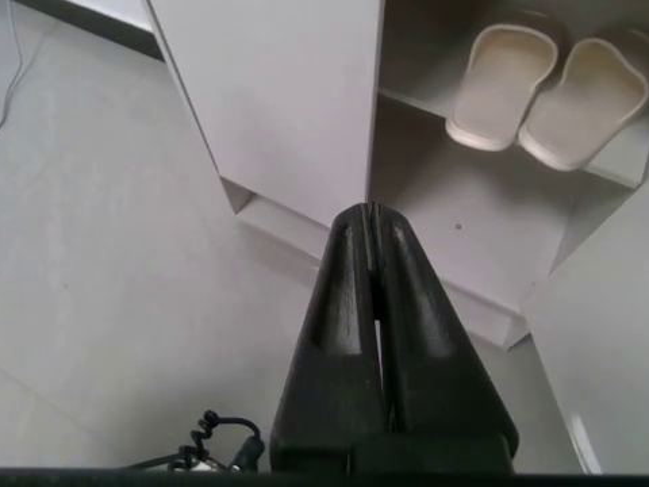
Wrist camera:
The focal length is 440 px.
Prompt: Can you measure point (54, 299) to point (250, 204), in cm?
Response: Just about 43.6 centimeters.

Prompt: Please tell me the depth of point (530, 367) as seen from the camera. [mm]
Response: 754 millimeters or so.

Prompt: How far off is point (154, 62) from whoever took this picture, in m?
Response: Estimated at 1.137 meters.

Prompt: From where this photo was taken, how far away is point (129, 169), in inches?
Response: Close to 40.6 inches.

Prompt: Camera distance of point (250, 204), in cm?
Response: Approximately 91.7 centimeters.

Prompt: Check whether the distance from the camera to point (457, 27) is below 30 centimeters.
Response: Nope

